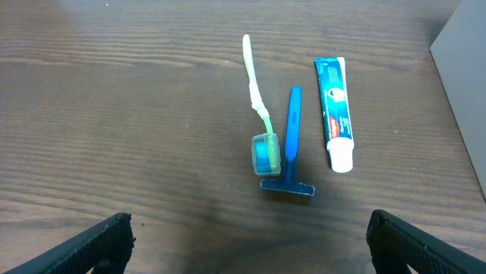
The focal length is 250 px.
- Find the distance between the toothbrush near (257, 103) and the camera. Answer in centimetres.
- 25.1 centimetres.
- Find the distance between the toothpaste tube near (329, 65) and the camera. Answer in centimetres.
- 25.7 centimetres.
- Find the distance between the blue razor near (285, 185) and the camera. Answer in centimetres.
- 19.5 centimetres.
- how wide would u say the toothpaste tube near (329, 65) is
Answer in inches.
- 0.8 inches.
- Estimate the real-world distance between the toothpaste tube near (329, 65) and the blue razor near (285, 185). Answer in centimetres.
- 14.1 centimetres.
